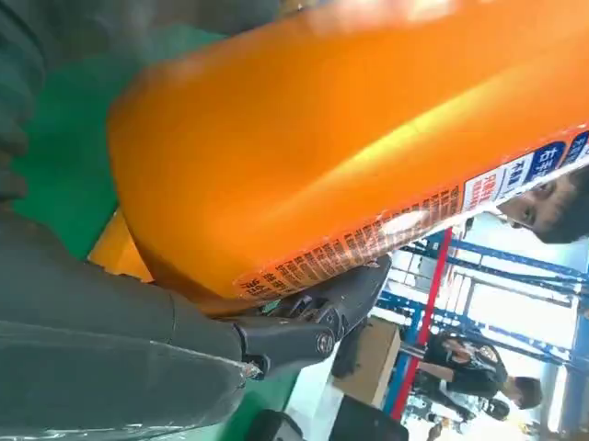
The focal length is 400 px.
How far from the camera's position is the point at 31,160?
247 millimetres

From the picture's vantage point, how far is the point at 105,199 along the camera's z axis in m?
0.299

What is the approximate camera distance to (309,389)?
0.786 m

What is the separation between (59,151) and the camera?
0.859 feet

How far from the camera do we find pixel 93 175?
0.941ft

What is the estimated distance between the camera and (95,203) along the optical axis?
0.291 m

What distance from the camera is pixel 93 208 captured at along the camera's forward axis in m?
0.291

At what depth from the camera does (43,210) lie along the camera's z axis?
0.259 m
